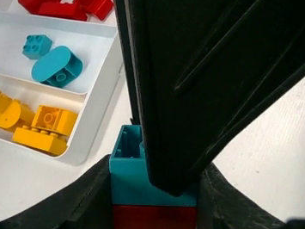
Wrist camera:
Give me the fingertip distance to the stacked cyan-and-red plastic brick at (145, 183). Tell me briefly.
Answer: roughly 0.032m
